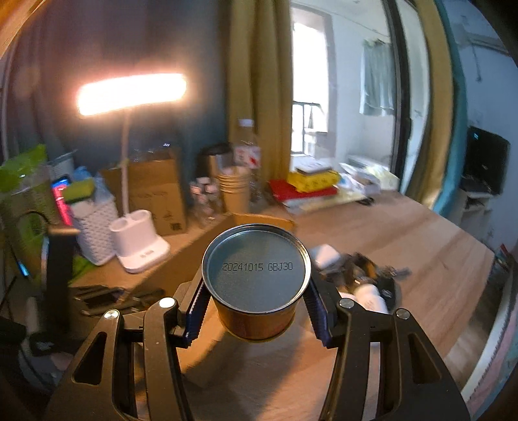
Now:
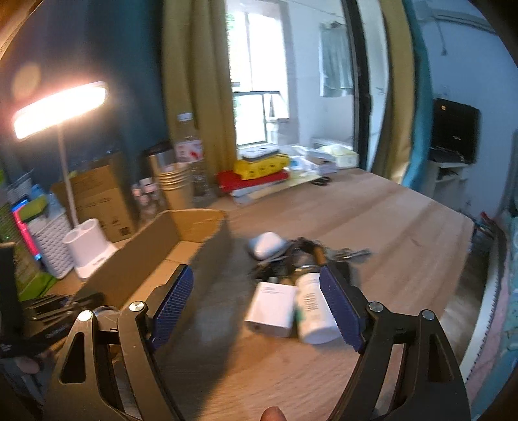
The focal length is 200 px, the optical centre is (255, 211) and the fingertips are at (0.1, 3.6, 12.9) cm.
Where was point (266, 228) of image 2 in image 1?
[319, 240]
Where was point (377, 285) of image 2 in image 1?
[414, 301]
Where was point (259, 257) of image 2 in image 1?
[319, 267]
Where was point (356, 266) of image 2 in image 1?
[399, 283]
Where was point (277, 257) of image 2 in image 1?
[335, 268]
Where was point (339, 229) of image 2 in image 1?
[383, 248]
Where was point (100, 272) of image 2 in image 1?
[164, 268]
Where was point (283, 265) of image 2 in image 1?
[340, 276]
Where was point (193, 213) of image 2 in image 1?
[259, 219]
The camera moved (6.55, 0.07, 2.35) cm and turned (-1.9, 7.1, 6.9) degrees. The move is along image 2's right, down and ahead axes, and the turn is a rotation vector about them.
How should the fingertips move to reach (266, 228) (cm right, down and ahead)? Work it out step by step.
In image 1: (319, 240)
Lens distortion: too large to triangulate
Estimated depth ≈ 37.4 cm
Right of the camera ≈ 1.9 cm
Down from the camera ≈ 3.2 cm
Offset = (right, down, depth) − fingertips = (1.9, 3.2, 37.4) − (0.1, 3.6, 12.9) = (1.8, -0.4, 24.5) cm
If I closed now, would that point be between the fingertips? no
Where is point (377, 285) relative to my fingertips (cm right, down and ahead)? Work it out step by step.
In image 1: (414, 301)
Lens distortion: too large to triangulate
Estimated depth ≈ 22.3 cm
Right of the camera ≈ 16.5 cm
Down from the camera ≈ 10.0 cm
Offset = (right, down, depth) − fingertips = (16.5, 10.0, 22.3) − (0.1, 3.6, 12.9) = (16.4, 6.4, 9.4) cm
If I closed now, would that point be between the fingertips? no
